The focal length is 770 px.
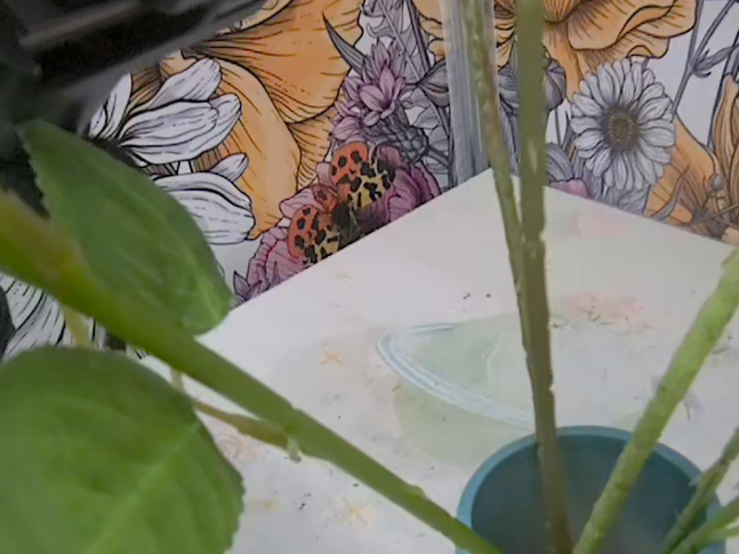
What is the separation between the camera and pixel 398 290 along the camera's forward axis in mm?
756

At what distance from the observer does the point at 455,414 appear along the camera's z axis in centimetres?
58.5

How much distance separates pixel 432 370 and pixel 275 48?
0.353 m

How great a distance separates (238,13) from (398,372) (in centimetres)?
51.0

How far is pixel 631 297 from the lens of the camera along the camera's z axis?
0.675m

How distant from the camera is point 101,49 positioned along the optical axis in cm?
12.7

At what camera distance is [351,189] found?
90.8 cm

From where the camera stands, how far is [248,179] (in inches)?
32.62

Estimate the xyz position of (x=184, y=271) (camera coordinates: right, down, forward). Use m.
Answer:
(-0.029, 0.000, 0.124)

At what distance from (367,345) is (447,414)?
124 millimetres

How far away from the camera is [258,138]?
82.4 centimetres

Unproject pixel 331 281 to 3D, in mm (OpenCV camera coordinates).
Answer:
(-38, 11, 799)

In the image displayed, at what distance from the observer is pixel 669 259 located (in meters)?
0.716

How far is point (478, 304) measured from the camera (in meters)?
0.709

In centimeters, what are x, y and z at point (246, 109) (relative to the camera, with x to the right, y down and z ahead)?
(-12.1, -14.3, 80.9)
